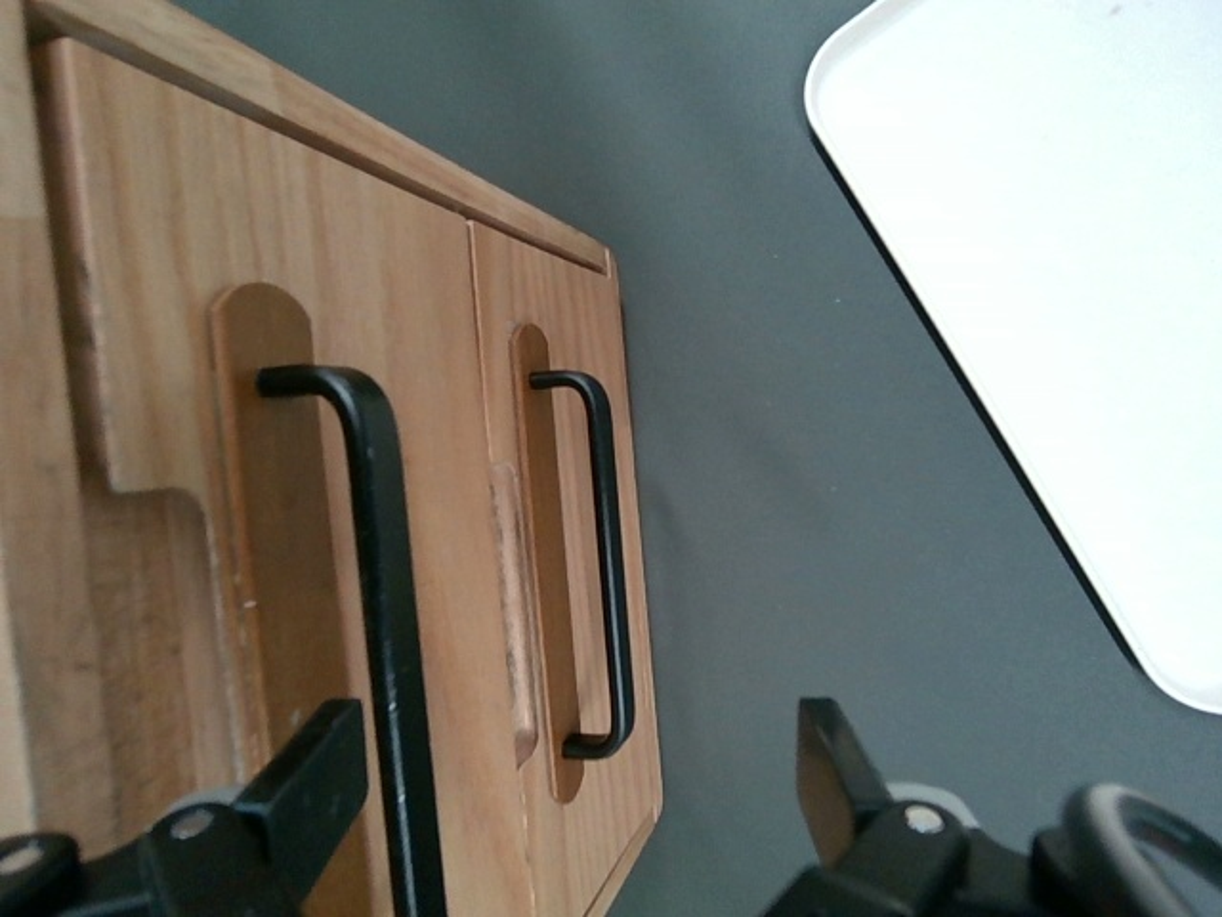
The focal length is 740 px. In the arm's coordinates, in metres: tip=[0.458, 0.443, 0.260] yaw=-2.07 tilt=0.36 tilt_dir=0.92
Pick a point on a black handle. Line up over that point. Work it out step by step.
Black handle: at (583, 746)
Spot straight below the gripper: (779, 514)
Gap right in the picture ≈ -0.064 m
Gap up in the picture ≈ -0.085 m
Picture right, in the arm's axes = (cos(yaw), sin(yaw)) = (cos(-2.07), sin(-2.07)) = (-0.479, -0.878)
Picture up, in the arm's axes = (-sin(yaw), cos(yaw)) = (0.878, -0.479)
Move = gap right × picture right + gap up × picture up = -0.064 × (-0.479, -0.878) + (-0.085) × (0.878, -0.479) = (-0.044, 0.097) m
Goal = tip + move = (0.458, 0.443) + (-0.044, 0.097) = (0.414, 0.540) m
Length of the move = √((-0.044)² + 0.097²) = 0.107 m
Lined up to begin with (within 0.02 m)? 0.107 ≥ 0.02, so no
